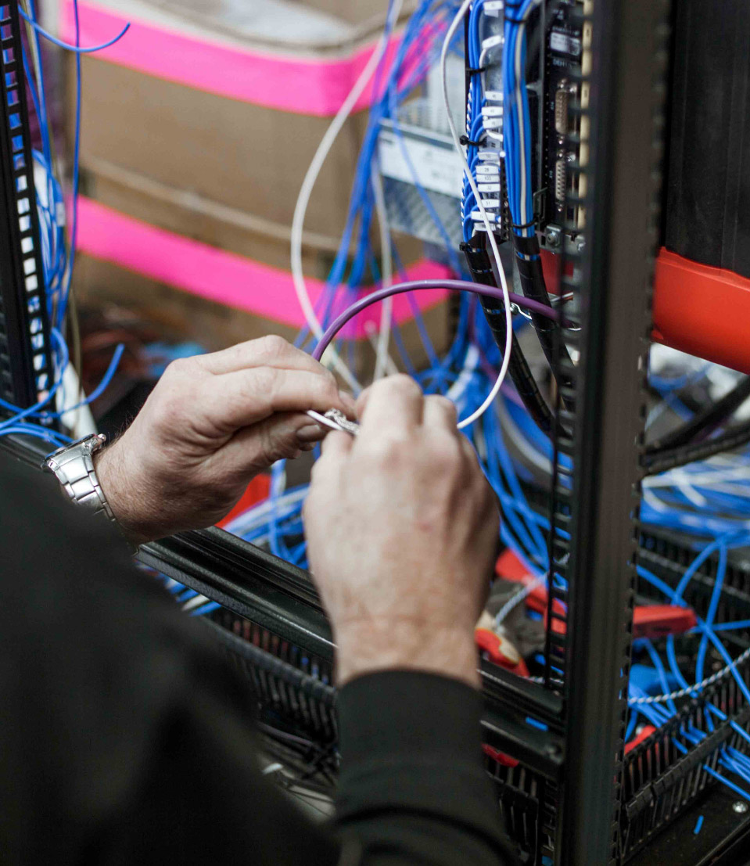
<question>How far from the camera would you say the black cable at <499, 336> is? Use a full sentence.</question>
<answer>The distance between the lens and the black cable at <499, 336> is 144 cm.</answer>
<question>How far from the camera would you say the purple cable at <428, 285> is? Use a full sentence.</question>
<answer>The distance between the lens and the purple cable at <428, 285> is 135 cm.</answer>
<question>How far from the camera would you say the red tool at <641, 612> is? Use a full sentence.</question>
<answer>The distance between the lens and the red tool at <641, 612> is 177 cm.</answer>
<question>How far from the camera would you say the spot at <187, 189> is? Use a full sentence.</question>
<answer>The distance between the lens and the spot at <187, 189> is 263 cm.</answer>
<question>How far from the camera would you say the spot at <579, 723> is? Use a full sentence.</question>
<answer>The distance between the lens and the spot at <579, 723> is 123 cm.</answer>
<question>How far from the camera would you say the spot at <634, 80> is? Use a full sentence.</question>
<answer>The distance between the lens and the spot at <634, 80> is 108 cm.</answer>
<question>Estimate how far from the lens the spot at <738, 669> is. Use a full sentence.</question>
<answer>By my estimate, the spot at <738, 669> is 169 cm from the camera.</answer>
